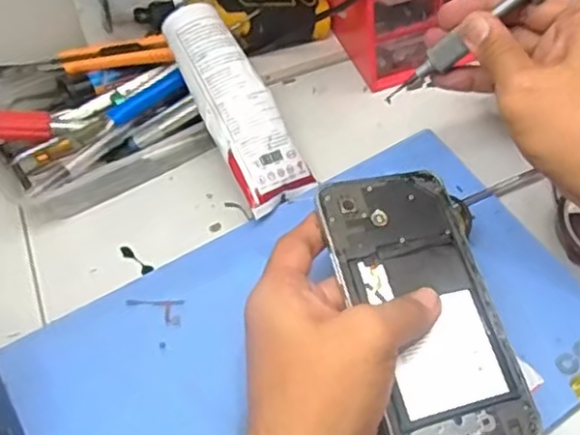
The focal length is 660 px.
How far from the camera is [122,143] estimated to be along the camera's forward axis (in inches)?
19.99

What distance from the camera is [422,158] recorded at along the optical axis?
0.47m

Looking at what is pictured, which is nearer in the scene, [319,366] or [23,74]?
[319,366]

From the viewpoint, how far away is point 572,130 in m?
0.30

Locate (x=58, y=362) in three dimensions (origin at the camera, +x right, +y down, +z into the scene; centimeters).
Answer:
(-12.6, 8.3, 40.3)

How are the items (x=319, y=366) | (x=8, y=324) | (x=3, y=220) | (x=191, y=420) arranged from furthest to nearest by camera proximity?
(x=3, y=220) → (x=8, y=324) → (x=191, y=420) → (x=319, y=366)

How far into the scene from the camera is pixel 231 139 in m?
0.45

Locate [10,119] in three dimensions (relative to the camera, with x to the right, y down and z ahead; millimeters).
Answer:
(-175, -61, 483)

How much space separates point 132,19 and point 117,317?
22.1 cm

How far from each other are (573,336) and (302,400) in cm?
18.8

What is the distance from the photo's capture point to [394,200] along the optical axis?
14.66 inches

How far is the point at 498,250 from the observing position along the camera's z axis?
0.41 meters

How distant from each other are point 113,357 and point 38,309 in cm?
7.0

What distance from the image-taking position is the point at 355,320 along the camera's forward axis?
27.7 cm

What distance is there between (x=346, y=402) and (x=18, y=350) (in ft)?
0.75

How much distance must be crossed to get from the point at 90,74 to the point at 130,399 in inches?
9.52

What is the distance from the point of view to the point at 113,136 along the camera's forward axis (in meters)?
0.49

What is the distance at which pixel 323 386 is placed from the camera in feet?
0.90

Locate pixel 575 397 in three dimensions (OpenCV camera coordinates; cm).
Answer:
(16.1, 10.2, 34.4)

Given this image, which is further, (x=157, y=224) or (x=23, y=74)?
(x=23, y=74)

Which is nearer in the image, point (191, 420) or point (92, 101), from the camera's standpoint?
point (191, 420)

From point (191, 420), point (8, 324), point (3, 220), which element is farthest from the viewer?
point (3, 220)

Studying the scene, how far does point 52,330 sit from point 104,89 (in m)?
0.18
